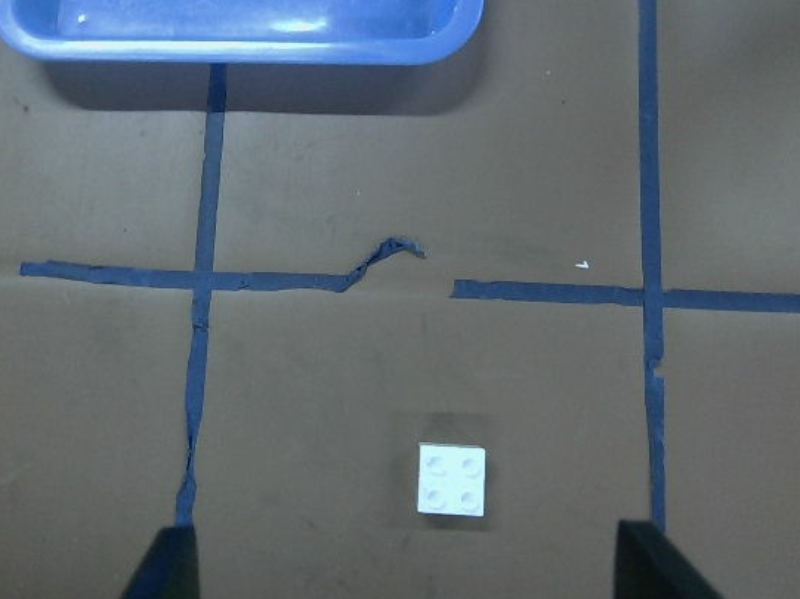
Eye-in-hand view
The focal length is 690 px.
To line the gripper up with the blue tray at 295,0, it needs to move 4.5 cm to the left.
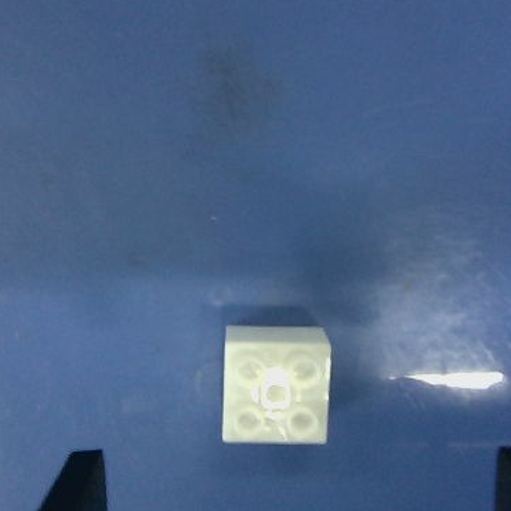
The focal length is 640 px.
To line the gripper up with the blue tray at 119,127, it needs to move 5.7 cm to the left.
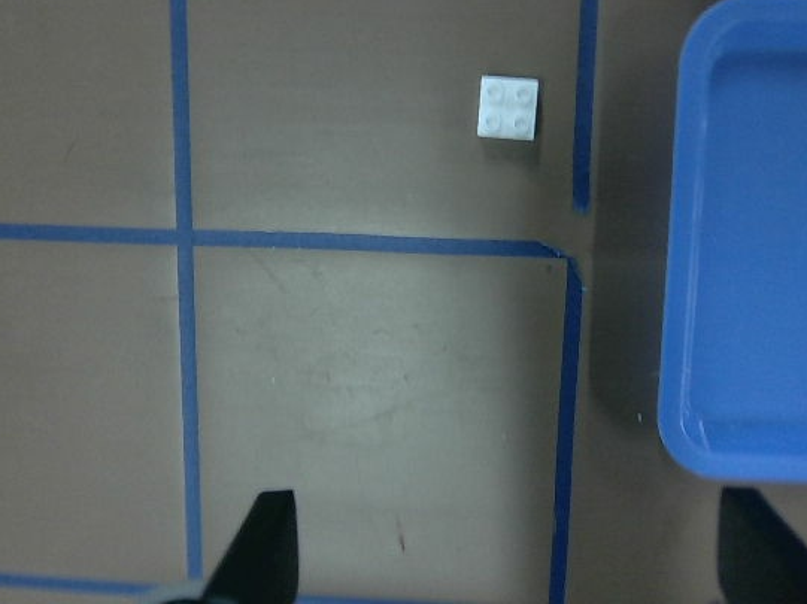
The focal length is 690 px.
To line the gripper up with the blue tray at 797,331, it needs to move 19.1 cm to the right.
